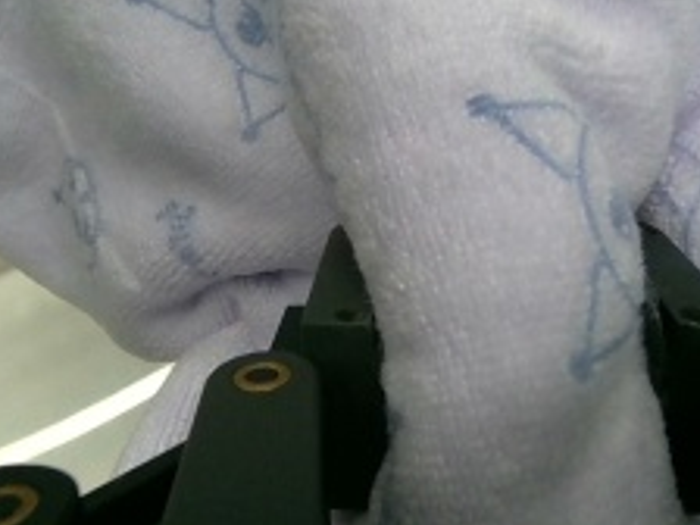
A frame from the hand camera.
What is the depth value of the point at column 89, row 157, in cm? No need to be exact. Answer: I'd say 11 cm.
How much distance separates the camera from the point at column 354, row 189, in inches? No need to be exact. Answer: Close to 3 in.
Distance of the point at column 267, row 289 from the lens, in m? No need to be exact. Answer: Looks like 0.12 m.
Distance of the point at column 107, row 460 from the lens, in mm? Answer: Roughly 288 mm.
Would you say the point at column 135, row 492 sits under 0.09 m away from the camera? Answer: Yes.
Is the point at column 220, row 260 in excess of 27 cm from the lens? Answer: No.
